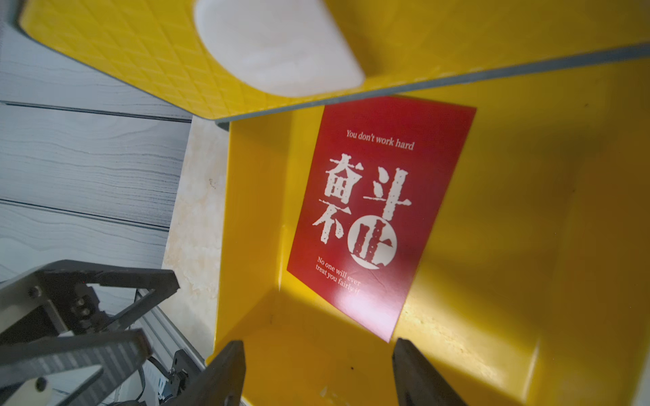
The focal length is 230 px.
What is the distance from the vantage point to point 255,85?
0.082m

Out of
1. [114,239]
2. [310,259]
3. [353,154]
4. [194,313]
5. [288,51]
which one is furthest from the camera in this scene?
[114,239]

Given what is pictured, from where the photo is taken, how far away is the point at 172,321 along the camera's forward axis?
1.440 feet

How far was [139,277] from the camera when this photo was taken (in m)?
0.165

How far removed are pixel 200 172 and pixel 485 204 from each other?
0.441 meters

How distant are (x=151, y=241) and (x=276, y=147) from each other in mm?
479

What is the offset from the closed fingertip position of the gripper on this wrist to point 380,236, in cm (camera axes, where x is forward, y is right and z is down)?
(5.7, 3.9, -3.6)

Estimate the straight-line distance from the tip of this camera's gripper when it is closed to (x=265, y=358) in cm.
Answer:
10.1

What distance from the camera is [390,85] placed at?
79 mm

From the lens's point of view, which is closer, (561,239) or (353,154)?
(561,239)

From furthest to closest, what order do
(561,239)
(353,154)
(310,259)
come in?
(310,259), (353,154), (561,239)

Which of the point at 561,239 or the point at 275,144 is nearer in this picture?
the point at 561,239

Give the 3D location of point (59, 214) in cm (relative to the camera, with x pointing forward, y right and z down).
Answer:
(39.0, -44.8, 0.1)

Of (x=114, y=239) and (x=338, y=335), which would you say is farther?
(x=114, y=239)

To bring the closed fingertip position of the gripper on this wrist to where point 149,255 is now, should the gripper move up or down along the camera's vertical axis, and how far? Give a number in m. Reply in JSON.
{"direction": "down", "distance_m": 0.037}

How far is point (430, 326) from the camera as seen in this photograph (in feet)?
0.467

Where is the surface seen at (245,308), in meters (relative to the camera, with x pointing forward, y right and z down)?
(0.183, -0.061, 0.071)

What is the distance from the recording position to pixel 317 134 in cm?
17.4

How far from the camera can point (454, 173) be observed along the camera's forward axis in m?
0.129

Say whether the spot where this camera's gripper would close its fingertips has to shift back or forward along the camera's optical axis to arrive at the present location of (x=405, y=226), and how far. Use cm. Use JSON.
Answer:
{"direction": "forward", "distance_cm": 4.8}

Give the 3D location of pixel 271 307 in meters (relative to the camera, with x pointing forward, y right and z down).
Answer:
(0.205, -0.045, 0.079)

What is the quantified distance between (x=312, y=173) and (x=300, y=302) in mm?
102

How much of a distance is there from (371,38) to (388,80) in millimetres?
18

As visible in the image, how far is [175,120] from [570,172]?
1.953 ft

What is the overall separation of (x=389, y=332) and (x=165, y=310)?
48.2cm

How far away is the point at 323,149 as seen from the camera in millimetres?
172

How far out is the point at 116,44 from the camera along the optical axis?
0.251 ft
